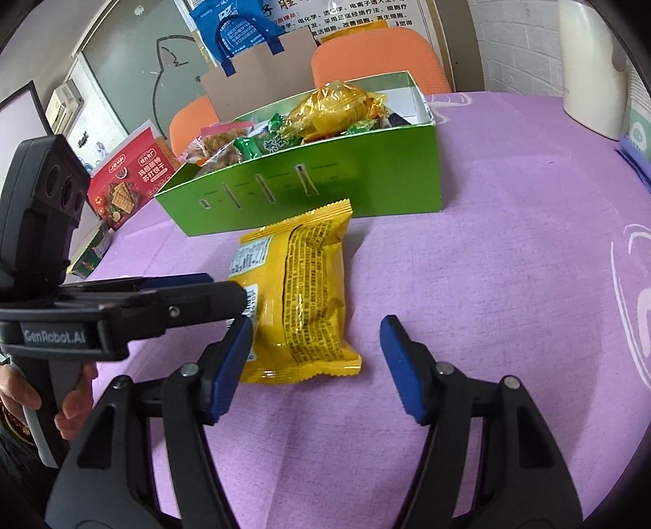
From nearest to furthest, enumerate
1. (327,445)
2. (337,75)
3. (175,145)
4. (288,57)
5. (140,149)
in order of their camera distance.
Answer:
1. (327,445)
2. (140,149)
3. (337,75)
4. (288,57)
5. (175,145)

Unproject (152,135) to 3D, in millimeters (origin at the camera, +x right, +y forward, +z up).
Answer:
(-367, 432, 274)

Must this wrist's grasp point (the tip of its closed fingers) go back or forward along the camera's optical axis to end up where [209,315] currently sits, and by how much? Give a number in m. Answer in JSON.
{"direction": "back", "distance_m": 0.030}

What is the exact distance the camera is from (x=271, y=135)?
19.0 centimetres

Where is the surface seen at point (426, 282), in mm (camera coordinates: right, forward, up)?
(65, 135, -15)

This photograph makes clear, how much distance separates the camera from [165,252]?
280 mm

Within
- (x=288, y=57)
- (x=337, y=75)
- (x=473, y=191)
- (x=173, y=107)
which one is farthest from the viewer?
(x=173, y=107)

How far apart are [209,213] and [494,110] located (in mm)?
398

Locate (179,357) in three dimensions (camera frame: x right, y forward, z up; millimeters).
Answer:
(-105, 163, -79)

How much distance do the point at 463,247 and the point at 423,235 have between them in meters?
0.029

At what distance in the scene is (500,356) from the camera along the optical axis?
0.091 m

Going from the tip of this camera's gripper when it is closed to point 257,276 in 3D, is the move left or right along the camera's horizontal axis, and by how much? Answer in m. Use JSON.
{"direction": "left", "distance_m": 0.033}

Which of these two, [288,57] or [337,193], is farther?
[288,57]

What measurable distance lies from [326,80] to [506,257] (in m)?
0.649

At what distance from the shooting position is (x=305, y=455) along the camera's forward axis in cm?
9.4

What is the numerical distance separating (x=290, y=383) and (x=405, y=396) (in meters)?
0.062

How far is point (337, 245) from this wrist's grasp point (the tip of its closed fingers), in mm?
50

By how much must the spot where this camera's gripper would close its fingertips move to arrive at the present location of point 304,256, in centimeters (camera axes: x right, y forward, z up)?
(-0.7, 0.7, 3.6)

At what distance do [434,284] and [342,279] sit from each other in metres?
0.054

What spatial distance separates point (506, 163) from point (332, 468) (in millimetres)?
266

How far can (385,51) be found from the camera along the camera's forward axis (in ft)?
1.547

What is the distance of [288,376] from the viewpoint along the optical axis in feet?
0.382

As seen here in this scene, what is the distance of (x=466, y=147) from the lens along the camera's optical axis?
20.4 centimetres

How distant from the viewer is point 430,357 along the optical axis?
3.06 inches

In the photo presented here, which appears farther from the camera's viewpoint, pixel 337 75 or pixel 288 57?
pixel 288 57

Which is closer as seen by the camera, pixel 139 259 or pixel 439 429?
pixel 439 429

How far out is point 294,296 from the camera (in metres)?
0.122
